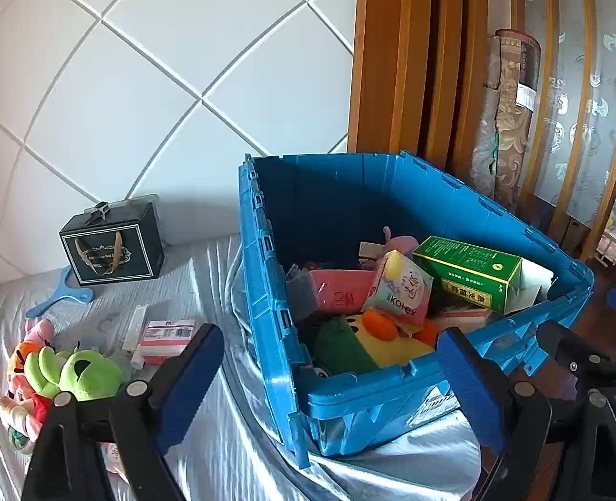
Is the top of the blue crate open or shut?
It is open.

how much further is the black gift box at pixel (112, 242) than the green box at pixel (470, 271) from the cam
30.9 centimeters

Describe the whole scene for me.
A big blue plastic crate holding soft toys and packages sits on a shiny silver sheet. To its left are a pile of plush toys, a few small items and a dark box with a handle, in front of a white wall with a diamond pattern. Wooden slats and a tall patterned roll stand behind on the right, and dark gripper fingers show at the bottom.

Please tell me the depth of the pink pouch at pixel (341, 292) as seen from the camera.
32.8 centimeters

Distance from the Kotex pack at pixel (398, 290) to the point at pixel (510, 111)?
103.1 centimeters

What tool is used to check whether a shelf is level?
A spirit level.

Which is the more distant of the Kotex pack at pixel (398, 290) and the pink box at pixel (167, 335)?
the pink box

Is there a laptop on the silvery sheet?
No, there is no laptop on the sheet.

